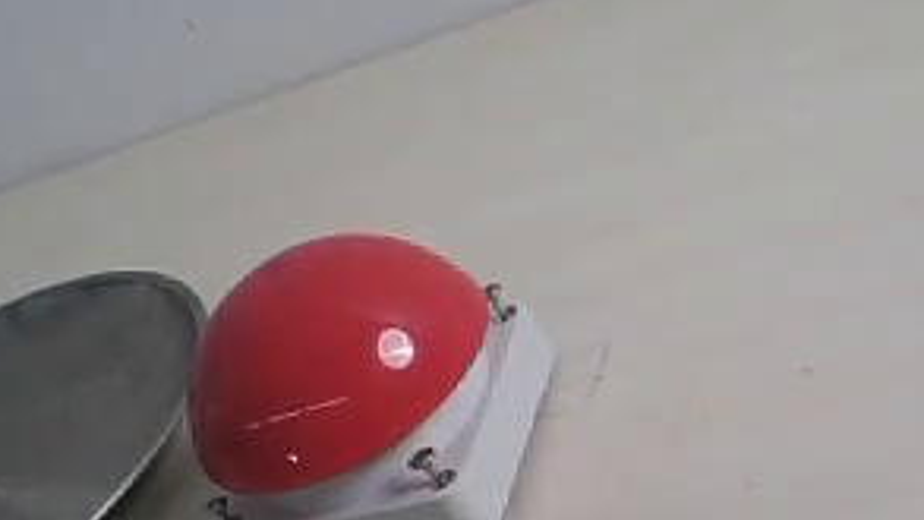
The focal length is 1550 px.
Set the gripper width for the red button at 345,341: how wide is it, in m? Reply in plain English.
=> The red button at 345,341 is roughly 0.088 metres across.
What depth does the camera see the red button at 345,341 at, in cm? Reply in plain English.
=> Relative to the camera, the red button at 345,341 sits at a depth of 40.9 centimetres.
